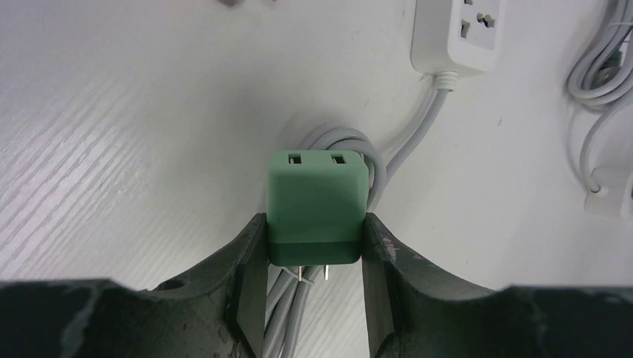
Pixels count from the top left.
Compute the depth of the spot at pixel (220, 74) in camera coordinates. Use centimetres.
16.5 cm
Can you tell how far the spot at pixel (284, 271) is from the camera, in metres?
0.180 m
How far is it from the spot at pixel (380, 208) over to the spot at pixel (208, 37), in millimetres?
145 mm
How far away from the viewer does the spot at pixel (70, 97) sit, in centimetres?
14.0 cm
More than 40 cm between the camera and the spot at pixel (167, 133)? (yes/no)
no
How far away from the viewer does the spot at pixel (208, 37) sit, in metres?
0.161 m
